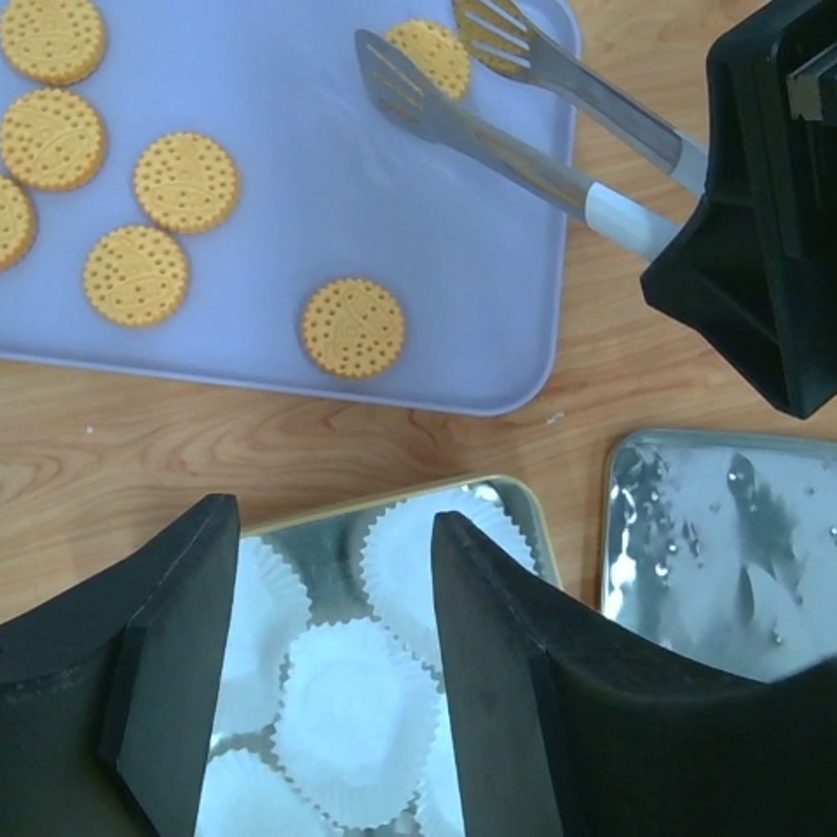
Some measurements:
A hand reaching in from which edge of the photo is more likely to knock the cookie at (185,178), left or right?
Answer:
left
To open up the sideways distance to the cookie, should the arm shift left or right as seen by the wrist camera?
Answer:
right
